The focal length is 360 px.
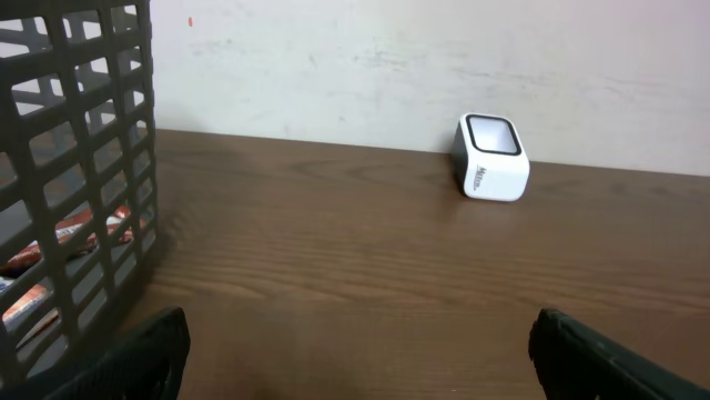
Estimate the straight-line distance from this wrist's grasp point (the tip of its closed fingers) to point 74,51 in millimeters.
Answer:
181

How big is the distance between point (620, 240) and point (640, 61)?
0.316 metres

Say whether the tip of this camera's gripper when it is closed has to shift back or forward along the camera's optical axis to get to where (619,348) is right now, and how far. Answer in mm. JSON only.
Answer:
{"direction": "back", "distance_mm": 26}

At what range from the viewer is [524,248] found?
42.2 centimetres

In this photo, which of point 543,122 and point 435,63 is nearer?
point 435,63

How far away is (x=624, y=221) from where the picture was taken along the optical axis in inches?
19.85

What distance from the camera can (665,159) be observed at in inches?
26.17

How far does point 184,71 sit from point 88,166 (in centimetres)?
42.1

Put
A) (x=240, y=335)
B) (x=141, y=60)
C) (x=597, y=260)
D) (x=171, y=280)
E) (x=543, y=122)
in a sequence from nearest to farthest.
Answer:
(x=141, y=60) < (x=240, y=335) < (x=171, y=280) < (x=597, y=260) < (x=543, y=122)

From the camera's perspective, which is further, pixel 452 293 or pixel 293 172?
pixel 293 172

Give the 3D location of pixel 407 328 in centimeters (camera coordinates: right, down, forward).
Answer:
(4.2, 10.8, 30.5)

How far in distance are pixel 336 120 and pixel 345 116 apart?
0.017 m

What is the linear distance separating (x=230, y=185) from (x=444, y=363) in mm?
334

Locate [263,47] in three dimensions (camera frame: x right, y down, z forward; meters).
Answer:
(-0.142, -0.229, 0.537)

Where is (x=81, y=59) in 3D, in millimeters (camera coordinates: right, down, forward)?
(-133, -68, 172)

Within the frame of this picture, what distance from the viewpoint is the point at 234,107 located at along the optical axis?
582 millimetres

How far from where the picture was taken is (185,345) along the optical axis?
3.83 inches

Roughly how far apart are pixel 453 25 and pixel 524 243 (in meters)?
0.334

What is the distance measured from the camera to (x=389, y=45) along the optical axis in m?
0.543

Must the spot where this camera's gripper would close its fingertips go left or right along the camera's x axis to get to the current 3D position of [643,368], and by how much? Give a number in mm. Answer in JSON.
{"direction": "right", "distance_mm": 51}

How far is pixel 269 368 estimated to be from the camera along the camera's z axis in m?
0.260

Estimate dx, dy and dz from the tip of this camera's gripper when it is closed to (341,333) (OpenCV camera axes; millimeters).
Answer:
(-13, 74, 197)

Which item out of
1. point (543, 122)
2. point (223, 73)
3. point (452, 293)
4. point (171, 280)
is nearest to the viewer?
point (171, 280)

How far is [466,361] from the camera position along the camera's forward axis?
0.284 metres

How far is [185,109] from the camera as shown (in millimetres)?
580

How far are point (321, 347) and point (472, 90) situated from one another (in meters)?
0.473
